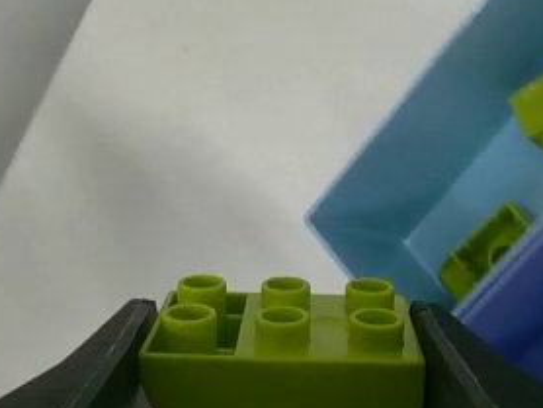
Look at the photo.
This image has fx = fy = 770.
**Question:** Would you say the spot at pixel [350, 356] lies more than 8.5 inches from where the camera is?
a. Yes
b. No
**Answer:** b

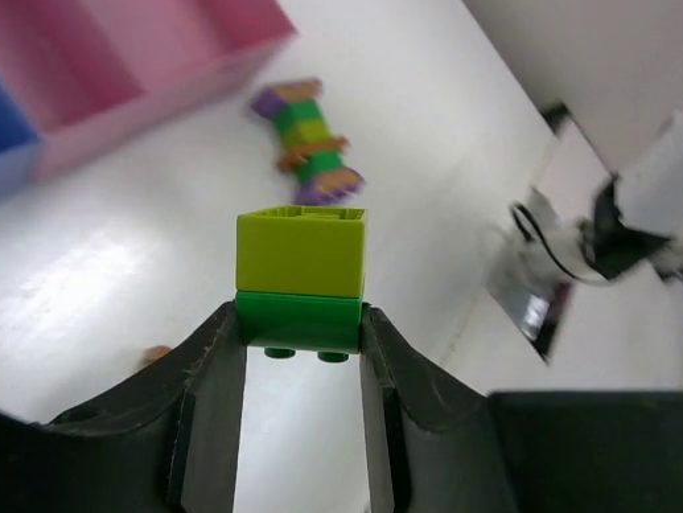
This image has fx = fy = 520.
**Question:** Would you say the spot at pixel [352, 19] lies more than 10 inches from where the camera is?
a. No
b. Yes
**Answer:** b

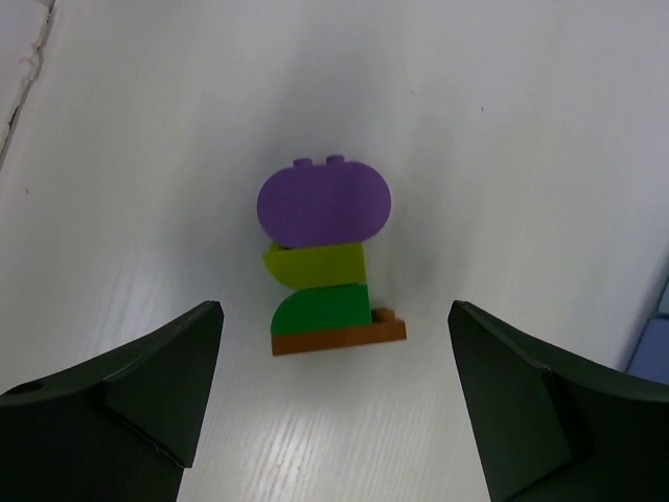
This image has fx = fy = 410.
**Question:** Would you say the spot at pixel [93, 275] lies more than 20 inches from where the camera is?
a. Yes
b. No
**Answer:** b

